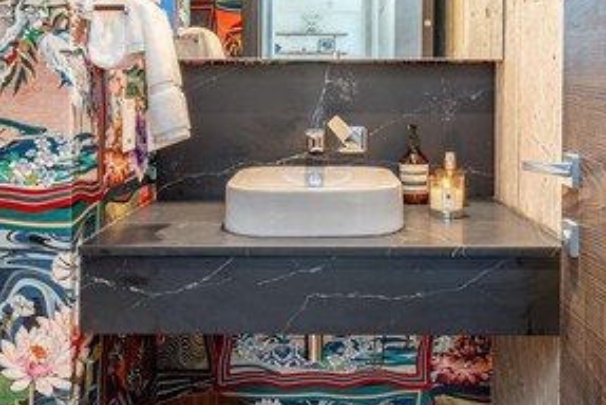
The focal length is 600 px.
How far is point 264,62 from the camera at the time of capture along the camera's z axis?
1.63 m

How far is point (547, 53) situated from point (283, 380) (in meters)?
1.19

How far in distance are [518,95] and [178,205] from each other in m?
0.91

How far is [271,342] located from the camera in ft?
6.00

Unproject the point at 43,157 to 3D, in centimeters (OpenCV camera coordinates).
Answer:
(-48, -9, 111)

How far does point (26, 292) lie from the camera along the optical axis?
1.15 meters

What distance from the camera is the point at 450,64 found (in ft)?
5.29

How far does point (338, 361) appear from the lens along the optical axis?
1.83 meters

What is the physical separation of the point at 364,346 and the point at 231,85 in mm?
857

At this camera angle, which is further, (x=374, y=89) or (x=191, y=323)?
(x=374, y=89)

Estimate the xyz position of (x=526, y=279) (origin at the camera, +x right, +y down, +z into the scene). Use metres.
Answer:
(0.42, 0.14, 1.15)

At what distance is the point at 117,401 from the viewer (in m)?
1.45

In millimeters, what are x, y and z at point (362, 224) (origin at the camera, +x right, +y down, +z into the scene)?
(120, 38, 1230)

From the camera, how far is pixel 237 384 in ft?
6.07

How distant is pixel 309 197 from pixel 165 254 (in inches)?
11.8

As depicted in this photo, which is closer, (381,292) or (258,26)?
(381,292)

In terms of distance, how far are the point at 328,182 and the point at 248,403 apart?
2.24 feet

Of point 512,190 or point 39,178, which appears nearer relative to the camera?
point 39,178

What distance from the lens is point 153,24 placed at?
1.15m

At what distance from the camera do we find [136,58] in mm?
1230

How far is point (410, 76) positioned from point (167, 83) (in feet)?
2.41
